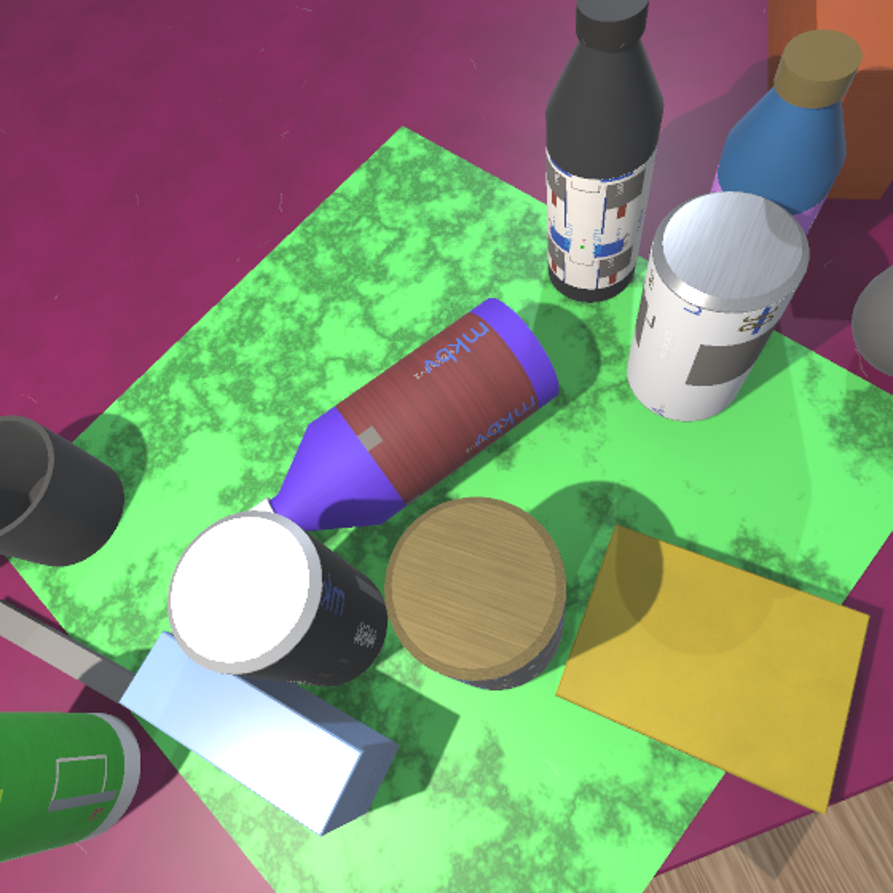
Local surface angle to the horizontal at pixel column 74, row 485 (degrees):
89
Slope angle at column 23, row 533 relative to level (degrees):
89
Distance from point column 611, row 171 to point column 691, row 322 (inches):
3.6
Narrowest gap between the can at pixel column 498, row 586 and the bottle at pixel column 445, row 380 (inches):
1.5
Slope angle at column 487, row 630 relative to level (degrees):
0
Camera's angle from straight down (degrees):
24
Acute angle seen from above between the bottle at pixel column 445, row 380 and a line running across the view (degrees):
35
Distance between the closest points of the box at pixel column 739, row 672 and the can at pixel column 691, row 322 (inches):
3.0
